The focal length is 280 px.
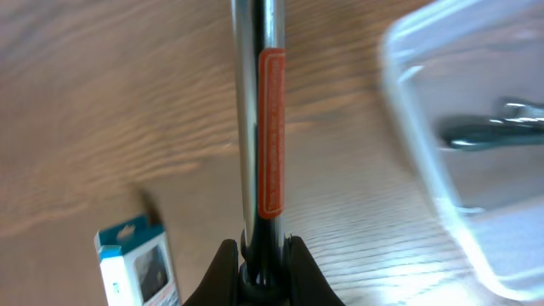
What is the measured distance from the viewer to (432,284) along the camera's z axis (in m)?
0.264

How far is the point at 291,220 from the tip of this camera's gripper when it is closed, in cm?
20.1

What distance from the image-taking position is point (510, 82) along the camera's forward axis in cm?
24.5

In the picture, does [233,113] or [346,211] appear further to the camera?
[233,113]

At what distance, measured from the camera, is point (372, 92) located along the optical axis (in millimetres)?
271

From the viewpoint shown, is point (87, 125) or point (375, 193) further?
point (87, 125)

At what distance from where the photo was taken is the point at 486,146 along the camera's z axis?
0.251 metres

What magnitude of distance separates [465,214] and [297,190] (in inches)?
6.26

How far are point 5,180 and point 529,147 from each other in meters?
0.613

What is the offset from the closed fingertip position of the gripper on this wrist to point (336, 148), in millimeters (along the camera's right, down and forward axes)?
(64, -39, 185)

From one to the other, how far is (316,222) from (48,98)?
0.373m

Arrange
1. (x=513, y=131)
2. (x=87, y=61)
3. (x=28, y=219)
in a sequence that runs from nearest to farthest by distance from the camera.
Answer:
(x=513, y=131)
(x=87, y=61)
(x=28, y=219)

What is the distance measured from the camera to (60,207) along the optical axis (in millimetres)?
358

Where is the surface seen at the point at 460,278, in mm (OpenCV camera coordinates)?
(177, 118, 259)

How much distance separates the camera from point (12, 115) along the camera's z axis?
37.0cm

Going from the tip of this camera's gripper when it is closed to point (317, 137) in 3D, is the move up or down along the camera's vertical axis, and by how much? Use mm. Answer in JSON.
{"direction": "up", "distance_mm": 51}

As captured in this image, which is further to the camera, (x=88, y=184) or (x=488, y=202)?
(x=88, y=184)

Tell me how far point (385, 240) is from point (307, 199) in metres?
0.087

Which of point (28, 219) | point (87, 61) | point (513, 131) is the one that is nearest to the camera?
point (513, 131)

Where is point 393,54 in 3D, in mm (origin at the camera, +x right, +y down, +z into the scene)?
(116, -96, 266)

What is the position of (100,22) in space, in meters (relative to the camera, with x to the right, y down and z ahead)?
(-0.212, -0.161, 0.335)

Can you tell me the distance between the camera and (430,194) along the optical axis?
10.32 inches

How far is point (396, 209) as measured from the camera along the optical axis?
0.883 ft

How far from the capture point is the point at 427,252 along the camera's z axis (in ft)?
0.867

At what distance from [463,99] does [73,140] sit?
1.458 feet

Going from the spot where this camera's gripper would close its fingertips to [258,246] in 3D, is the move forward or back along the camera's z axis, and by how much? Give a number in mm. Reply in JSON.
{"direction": "back", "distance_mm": 23}

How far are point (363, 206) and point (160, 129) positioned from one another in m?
0.241
